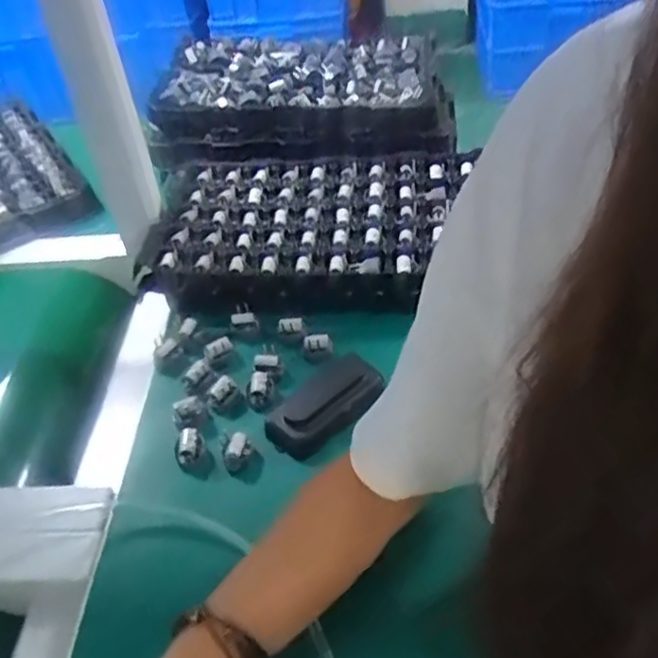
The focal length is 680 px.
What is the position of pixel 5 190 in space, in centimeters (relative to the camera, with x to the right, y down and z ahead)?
(-40.0, -17.1, 84.4)

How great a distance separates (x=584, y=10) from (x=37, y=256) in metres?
1.882

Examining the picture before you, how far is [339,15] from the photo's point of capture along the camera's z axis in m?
2.167

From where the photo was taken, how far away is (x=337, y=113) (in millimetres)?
768

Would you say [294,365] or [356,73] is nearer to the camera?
[294,365]

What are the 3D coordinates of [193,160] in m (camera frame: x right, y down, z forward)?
(-0.158, -0.196, 0.792)

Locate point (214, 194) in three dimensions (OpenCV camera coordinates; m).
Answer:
(-0.125, -0.147, 0.745)

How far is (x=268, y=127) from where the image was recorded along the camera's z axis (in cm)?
79.0

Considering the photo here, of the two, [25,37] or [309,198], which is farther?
[25,37]

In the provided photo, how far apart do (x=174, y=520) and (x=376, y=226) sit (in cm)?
33.1

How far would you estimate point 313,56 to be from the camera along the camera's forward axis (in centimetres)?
85.7

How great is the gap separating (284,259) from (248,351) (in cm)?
9.5

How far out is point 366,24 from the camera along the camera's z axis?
7.851ft

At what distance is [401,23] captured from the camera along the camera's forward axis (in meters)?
2.370

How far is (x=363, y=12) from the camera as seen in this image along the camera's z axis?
2.442m

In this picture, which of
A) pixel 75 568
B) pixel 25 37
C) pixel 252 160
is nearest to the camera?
pixel 75 568

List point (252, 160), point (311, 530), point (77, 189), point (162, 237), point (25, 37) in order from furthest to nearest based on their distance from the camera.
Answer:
1. point (25, 37)
2. point (77, 189)
3. point (252, 160)
4. point (162, 237)
5. point (311, 530)

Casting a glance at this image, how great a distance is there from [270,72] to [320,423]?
0.490 metres

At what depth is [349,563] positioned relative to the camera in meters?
0.434

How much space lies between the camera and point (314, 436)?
1.806 feet

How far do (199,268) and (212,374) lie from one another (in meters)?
0.107

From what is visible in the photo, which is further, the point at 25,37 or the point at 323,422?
the point at 25,37

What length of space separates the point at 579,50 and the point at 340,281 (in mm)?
399
